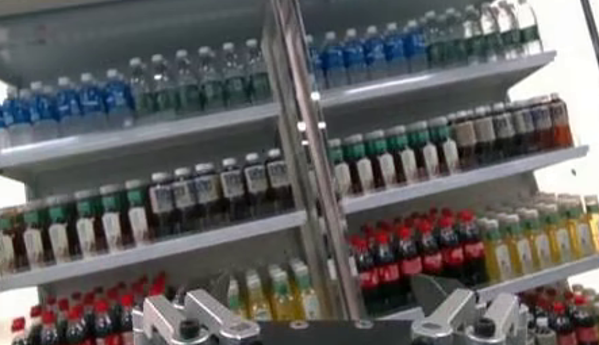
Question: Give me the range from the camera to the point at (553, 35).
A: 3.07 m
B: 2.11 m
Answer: B

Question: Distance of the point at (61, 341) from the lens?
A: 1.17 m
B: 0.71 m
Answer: A

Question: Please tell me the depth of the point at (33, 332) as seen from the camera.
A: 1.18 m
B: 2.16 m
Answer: A

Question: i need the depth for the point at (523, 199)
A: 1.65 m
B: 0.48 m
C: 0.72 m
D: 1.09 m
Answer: A

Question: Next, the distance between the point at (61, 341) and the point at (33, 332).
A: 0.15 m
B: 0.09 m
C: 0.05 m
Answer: B

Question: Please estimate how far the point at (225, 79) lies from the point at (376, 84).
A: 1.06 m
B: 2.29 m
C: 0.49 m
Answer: C

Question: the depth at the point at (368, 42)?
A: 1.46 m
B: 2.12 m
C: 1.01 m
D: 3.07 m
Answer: A

